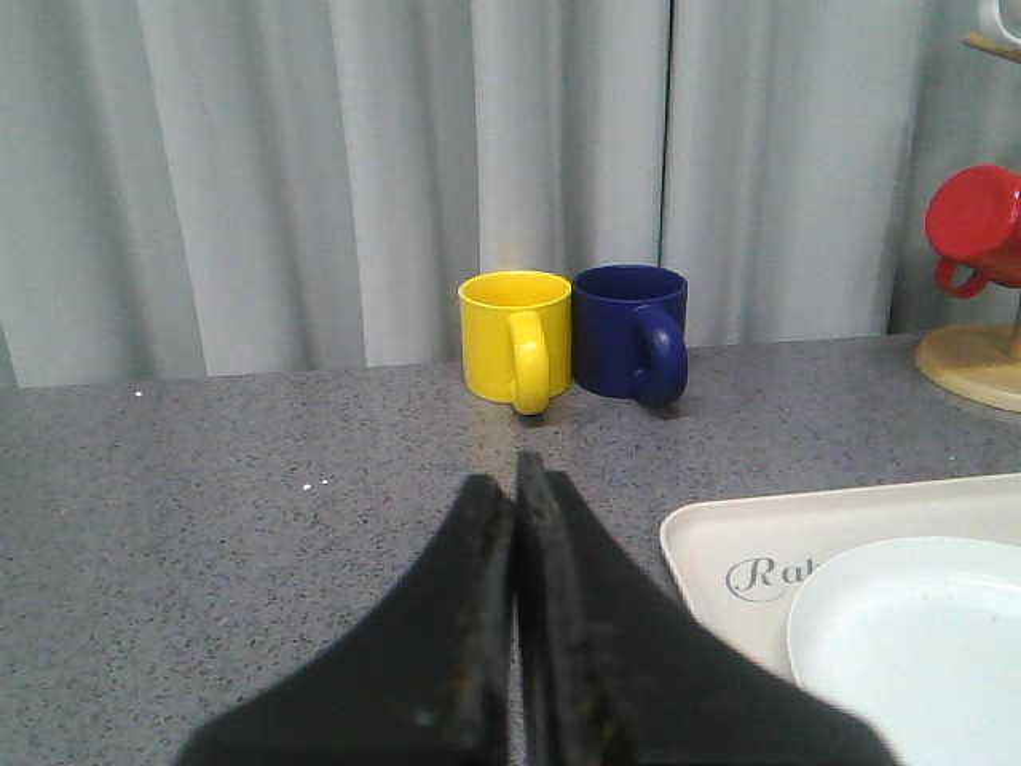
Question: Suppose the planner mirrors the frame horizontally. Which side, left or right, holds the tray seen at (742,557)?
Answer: Left.

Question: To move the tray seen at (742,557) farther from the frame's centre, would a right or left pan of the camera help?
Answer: Left.

